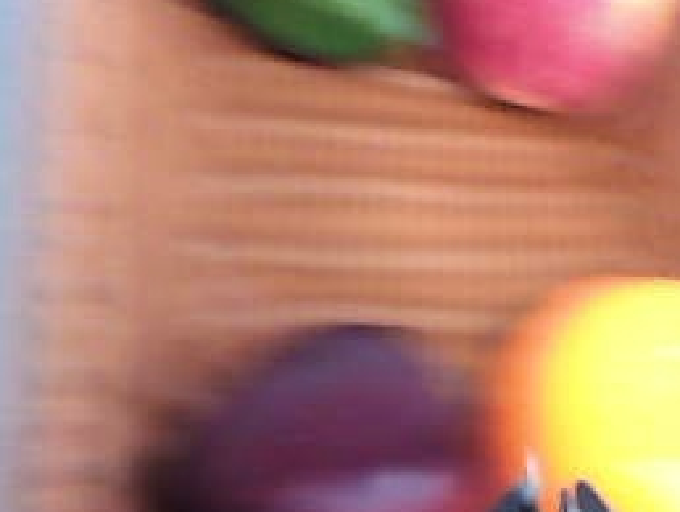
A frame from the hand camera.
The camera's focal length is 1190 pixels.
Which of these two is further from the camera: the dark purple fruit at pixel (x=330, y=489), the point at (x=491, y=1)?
point at (x=491, y=1)

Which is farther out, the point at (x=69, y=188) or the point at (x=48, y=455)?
point at (x=69, y=188)

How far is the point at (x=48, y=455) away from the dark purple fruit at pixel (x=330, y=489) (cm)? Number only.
5.0

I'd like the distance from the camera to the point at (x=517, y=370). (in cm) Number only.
26.4

